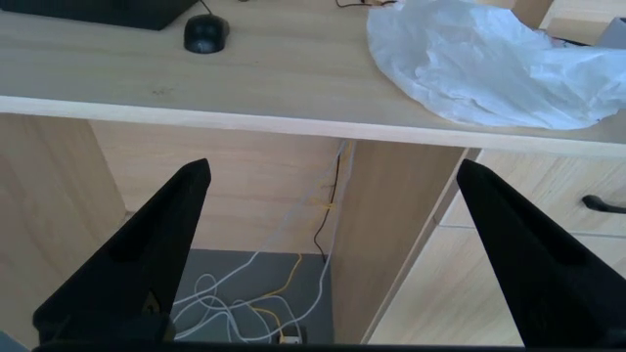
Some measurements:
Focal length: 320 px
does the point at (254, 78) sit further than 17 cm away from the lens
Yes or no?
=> yes
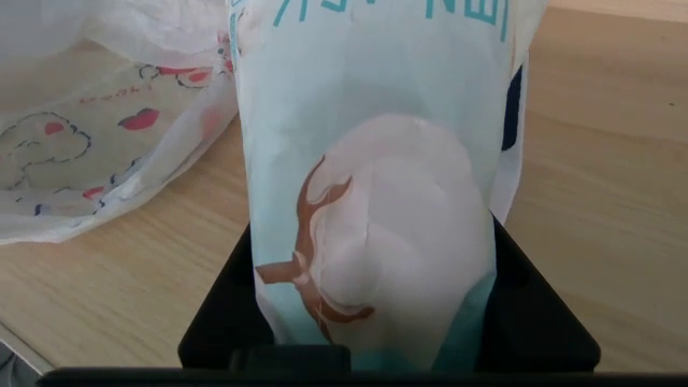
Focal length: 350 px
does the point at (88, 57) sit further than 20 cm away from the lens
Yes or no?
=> yes
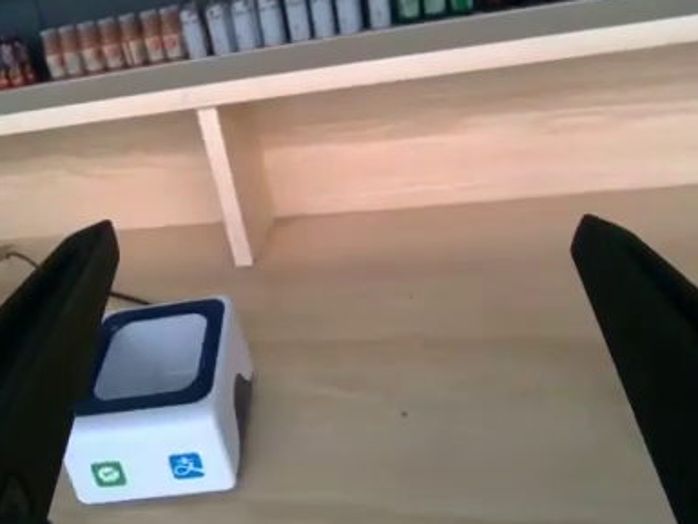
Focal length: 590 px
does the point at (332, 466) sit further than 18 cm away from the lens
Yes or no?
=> yes
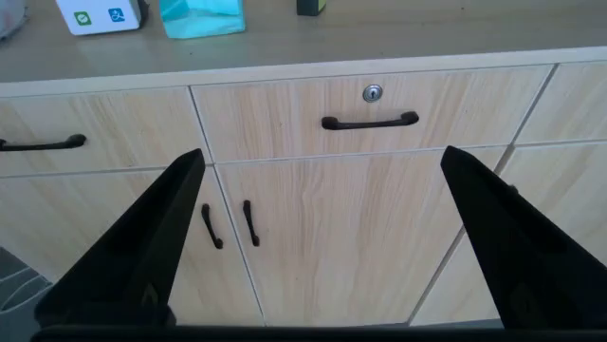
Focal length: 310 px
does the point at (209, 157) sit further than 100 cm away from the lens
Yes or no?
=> no
